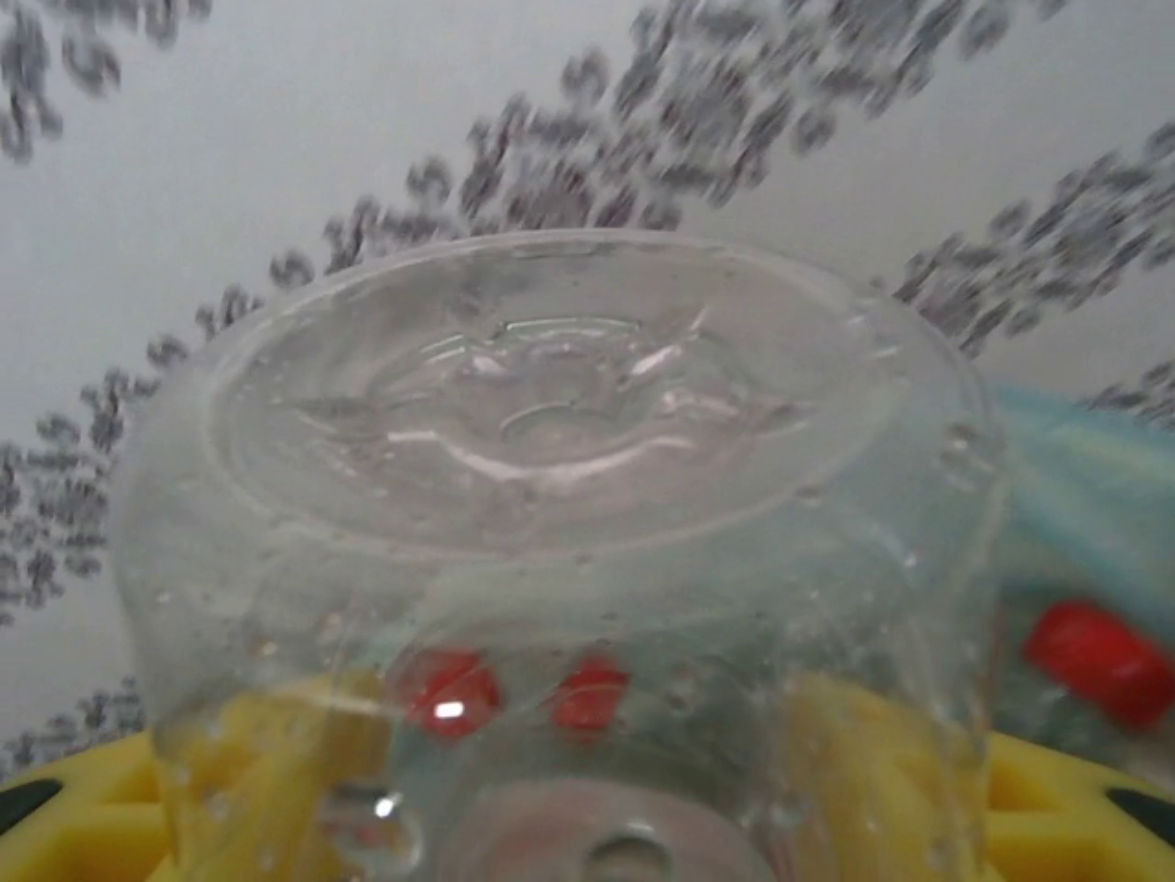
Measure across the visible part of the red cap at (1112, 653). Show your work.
Real size ~ 2.1 cm
Edges: (1081, 698), (1130, 629)
Apparent size = sqrt((1130 - 1081)**2 + (698 - 629)**2) = 85 px
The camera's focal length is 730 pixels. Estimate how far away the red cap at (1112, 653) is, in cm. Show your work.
Depth = focal length * real size / apparent size = 730 * 2.1 / 85 = 18.0 cm
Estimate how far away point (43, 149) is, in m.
0.215
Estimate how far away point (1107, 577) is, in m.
0.157
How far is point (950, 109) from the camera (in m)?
0.249
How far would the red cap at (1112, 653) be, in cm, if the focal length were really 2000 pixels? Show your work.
Depth = focal length * real size / apparent size = 2000 * 2.1 / 85 = 49.4 cm
